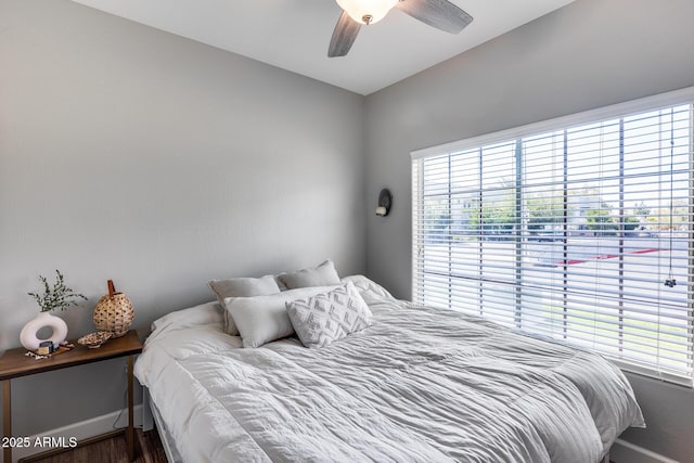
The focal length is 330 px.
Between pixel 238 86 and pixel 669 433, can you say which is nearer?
pixel 669 433

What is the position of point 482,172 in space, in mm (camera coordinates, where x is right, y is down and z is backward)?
(1086, -471, -2676)

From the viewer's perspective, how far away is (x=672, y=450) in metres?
1.79

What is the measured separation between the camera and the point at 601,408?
4.94ft

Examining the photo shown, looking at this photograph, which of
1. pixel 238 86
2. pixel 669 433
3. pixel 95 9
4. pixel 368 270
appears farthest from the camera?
pixel 368 270

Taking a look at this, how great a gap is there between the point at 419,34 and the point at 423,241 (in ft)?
5.60

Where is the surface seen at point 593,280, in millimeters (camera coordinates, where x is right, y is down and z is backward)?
(1537, 304, -2072)

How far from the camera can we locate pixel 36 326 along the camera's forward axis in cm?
181

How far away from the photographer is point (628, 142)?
1921mm

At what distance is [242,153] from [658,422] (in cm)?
321

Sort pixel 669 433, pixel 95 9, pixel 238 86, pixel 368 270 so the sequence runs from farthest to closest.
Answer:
pixel 368 270 → pixel 238 86 → pixel 95 9 → pixel 669 433

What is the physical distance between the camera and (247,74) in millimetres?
2762

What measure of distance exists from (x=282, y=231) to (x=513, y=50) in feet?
7.46

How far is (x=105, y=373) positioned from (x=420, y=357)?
80.4 inches

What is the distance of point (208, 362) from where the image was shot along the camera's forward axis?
165 cm

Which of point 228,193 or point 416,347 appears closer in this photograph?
point 416,347

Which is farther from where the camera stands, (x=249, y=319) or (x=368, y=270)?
(x=368, y=270)

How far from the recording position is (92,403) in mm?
2152

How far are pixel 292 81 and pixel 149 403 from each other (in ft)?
9.03

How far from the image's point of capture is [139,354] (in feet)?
6.56

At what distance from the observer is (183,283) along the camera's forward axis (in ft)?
8.07

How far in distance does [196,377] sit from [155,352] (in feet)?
1.69

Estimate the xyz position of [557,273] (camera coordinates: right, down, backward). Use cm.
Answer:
(141, 28, -223)
